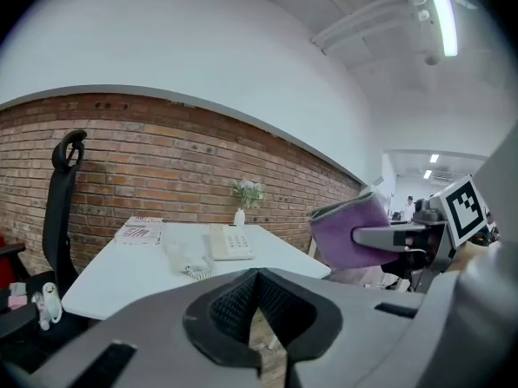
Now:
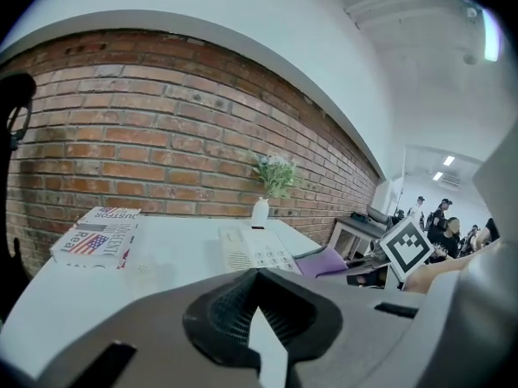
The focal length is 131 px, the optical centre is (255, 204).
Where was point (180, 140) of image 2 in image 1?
[186, 175]
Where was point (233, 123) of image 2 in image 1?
[218, 162]
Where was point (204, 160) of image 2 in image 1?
[202, 186]
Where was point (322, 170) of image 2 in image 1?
[291, 185]
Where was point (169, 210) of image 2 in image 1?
[180, 219]
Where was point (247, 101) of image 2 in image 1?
[227, 146]
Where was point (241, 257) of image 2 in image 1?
[219, 237]
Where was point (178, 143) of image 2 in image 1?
[185, 177]
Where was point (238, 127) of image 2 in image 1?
[222, 163]
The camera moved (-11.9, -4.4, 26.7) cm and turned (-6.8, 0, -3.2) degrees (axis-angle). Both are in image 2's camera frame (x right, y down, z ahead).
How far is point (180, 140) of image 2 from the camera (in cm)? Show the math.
In image 1: (186, 175)
Lens distortion: too large to triangulate
Depth by eye ≈ 39.2 cm
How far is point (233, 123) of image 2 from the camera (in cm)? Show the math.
In image 1: (218, 162)
Lens distortion: too large to triangulate
Depth by eye ≈ 46.2 cm
